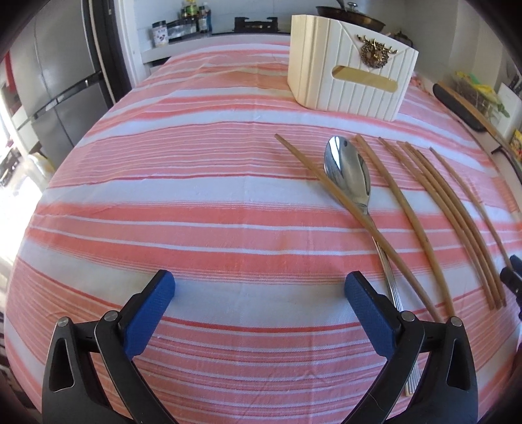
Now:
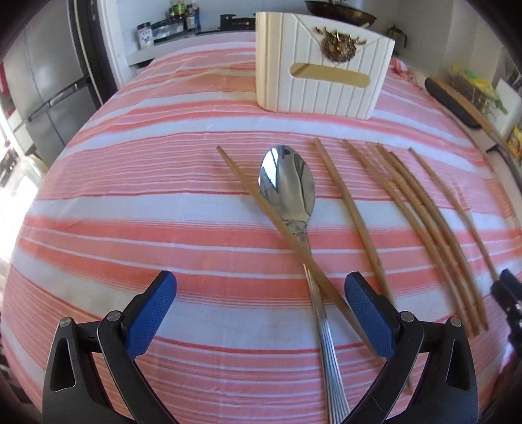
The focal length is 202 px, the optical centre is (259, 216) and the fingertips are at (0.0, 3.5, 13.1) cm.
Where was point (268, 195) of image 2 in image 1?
[335, 180]
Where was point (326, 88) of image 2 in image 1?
[361, 91]
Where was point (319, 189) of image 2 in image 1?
[371, 178]
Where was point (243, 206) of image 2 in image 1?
[310, 190]
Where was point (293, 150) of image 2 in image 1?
[349, 143]
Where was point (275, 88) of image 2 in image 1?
[317, 87]
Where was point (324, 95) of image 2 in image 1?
[359, 97]
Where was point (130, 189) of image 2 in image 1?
[179, 171]
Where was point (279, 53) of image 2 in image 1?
[324, 56]
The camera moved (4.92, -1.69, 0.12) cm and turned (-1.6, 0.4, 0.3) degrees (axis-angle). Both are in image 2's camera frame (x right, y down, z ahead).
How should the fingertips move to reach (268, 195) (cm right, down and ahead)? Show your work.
In image 1: (335, 180)
Lens distortion: small
With the camera's turn undone = (335, 180) rotated by (1.6, -0.4, -0.3) degrees = (334, 174)
Shift in x = 334 - 268 = 66 px
Pixels from centre = 334 - 259 = 75 px
Depth = (focal length · move right - pixels from centre · move ahead) / shift = (202 · 4.92 - 75 · 0.12) / 66 = (993.84 - 9) / 66 = 984.84 / 66 = 14.9 cm
Right of the camera = (x - centre x) · depth / focal length = (268 - 259) · 14.9 / 202 = 0.7 cm
Down from the camera = (y - centre y) · depth / focal length = (195 - 216) · 14.9 / 202 = -1.5 cm
Offset = (right, down, depth) - fingertips = (0.7, -1.5, 14.9) - (0.0, 3.5, 13.1) = (0.7, -5.0, 1.8) cm
Is that point where the fingertips would close? no
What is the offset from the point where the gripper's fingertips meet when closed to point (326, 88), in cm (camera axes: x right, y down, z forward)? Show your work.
In image 1: (361, 91)
Lens distortion: too large to triangulate
Depth by eye ≈ 18.8 cm
Right of the camera ≈ 7.7 cm
Down from the camera ≈ -14.5 cm
Offset = (right, down, depth) - fingertips = (7.7, -14.5, 18.8) - (0.0, 3.5, 13.1) = (7.7, -18.0, 5.7) cm
Is that point where the fingertips would close? no
